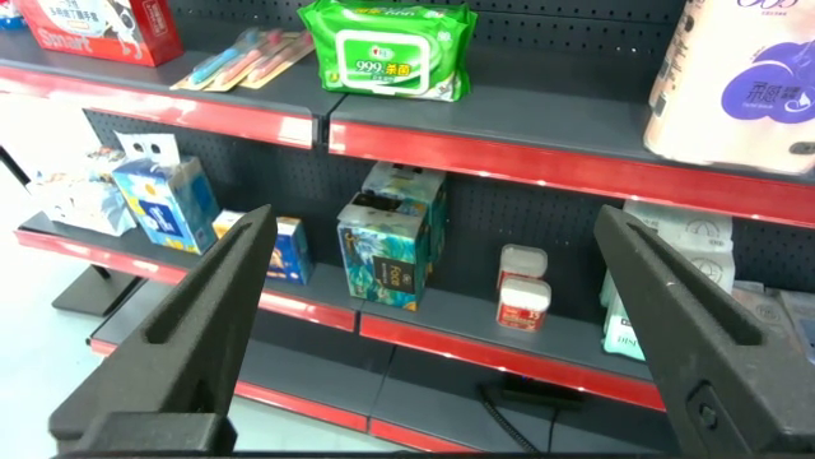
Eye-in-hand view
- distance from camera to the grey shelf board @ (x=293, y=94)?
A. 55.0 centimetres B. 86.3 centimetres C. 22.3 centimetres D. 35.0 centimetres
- A. 55.0 centimetres
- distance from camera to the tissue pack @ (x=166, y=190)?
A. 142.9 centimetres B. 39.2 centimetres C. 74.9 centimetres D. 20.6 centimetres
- C. 74.9 centimetres
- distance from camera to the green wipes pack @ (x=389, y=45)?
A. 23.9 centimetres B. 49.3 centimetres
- B. 49.3 centimetres
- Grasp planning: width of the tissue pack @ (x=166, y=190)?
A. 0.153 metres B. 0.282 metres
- A. 0.153 metres
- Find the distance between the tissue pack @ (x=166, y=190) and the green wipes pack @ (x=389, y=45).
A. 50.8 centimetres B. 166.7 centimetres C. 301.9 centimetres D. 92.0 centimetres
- A. 50.8 centimetres
